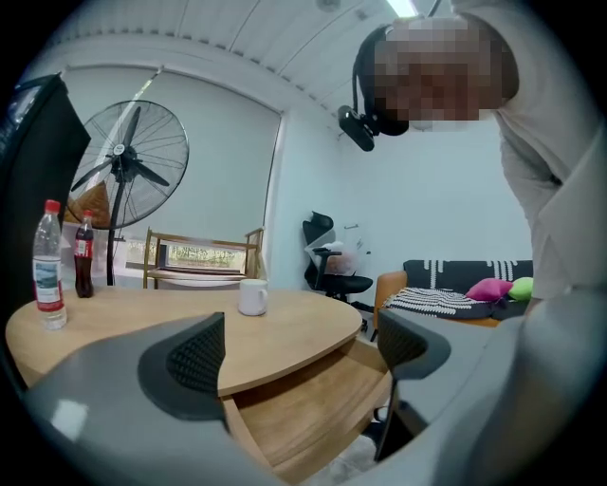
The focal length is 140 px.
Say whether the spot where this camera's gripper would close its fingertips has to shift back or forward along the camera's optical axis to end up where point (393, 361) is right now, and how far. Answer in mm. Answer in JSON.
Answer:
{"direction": "back", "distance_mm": 28}

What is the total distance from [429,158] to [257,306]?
2.067 meters

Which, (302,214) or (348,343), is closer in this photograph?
(348,343)

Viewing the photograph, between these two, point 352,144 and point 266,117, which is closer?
point 266,117

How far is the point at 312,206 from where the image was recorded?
1.632 m

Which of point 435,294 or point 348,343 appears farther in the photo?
point 435,294

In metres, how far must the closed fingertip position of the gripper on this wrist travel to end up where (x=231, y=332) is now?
0.268

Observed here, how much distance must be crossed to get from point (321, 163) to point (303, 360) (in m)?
2.037

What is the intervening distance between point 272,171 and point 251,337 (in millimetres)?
1630

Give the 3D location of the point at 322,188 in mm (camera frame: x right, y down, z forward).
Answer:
(215, -700, 1763)

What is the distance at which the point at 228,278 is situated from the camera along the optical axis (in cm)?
79.7

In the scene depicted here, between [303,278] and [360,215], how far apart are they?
108.8 cm

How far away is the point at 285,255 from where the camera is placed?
4.504 ft

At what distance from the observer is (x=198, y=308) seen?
341mm

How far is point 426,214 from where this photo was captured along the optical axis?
4.006ft

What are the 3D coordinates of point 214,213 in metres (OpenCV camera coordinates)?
(-0.817, -0.267, 1.143)

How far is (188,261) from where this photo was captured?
1.036 m

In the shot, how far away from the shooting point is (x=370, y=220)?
1696mm

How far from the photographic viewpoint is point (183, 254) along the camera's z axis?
39.69 inches

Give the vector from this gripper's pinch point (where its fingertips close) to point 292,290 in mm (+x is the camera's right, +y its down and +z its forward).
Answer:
(-76, 188, 585)

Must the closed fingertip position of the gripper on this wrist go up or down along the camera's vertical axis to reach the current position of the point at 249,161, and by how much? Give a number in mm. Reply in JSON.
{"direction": "up", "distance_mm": 921}

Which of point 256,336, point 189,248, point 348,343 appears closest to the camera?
point 256,336

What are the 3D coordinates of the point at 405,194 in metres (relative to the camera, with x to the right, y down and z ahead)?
(1.127, -0.555, 1.393)

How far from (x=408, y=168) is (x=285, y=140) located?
4.783 ft

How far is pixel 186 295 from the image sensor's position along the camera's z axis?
1.332ft

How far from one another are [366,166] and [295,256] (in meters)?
1.578

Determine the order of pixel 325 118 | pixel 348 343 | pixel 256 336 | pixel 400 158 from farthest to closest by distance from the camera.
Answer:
pixel 325 118 → pixel 400 158 → pixel 348 343 → pixel 256 336
